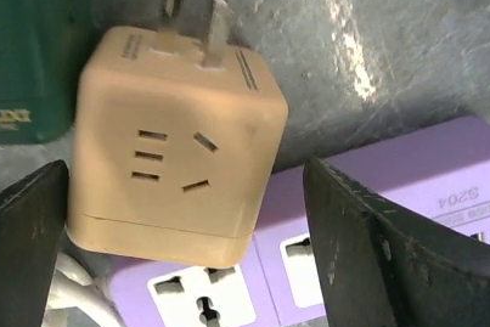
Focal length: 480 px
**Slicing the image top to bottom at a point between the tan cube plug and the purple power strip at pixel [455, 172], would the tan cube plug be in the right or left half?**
Left

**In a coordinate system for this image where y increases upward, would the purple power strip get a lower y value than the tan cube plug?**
Yes

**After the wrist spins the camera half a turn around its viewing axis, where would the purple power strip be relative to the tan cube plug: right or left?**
Left

